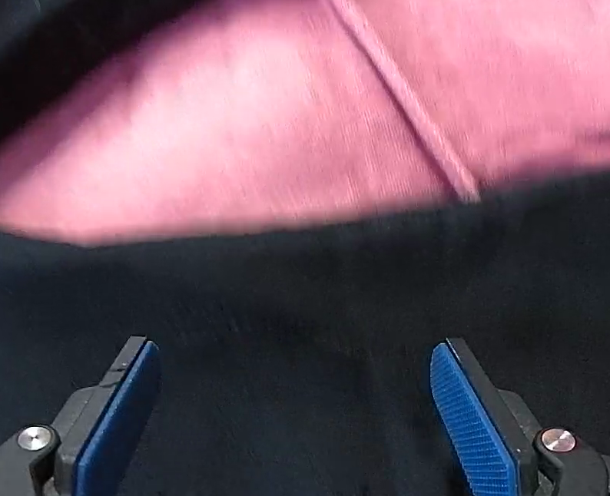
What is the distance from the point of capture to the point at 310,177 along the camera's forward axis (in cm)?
16.3

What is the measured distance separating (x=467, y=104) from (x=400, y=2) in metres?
0.060

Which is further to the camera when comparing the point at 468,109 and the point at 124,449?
the point at 468,109

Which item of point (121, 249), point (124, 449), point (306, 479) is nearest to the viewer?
point (124, 449)

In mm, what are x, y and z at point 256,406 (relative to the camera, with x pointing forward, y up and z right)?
(134, -47, -14)

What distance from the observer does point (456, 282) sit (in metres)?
0.138

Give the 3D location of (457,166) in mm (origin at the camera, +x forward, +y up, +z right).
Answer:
(149, 26, 51)

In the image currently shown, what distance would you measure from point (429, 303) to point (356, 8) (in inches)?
4.95

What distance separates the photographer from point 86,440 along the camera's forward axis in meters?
0.072

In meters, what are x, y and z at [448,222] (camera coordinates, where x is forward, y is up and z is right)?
(0.144, 0.008, 0.045)

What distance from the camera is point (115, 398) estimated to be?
0.085 m

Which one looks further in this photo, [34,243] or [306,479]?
[34,243]

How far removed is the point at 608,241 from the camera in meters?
0.129

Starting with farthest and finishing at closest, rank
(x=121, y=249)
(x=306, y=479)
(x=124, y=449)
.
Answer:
1. (x=121, y=249)
2. (x=306, y=479)
3. (x=124, y=449)

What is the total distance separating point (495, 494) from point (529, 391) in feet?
0.196

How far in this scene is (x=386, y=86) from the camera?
16.5 cm

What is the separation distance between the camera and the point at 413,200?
0.495 ft

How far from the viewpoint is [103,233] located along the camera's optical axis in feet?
0.572

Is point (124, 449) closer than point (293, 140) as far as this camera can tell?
Yes

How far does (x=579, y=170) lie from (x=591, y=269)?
1.40 inches

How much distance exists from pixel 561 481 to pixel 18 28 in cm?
26.7

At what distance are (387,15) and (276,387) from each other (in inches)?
5.85

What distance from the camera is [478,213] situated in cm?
14.3
